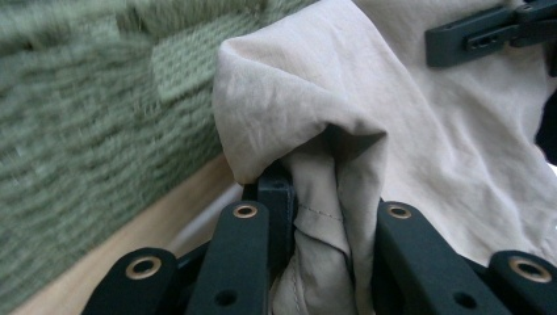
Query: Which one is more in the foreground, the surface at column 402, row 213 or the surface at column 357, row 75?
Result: Going with the surface at column 402, row 213.
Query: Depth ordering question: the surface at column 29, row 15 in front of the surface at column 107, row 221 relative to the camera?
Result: Yes
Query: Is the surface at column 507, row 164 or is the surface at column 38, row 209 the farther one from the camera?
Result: It's the surface at column 507, row 164.
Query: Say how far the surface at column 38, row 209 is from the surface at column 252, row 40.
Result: approx 0.11 m
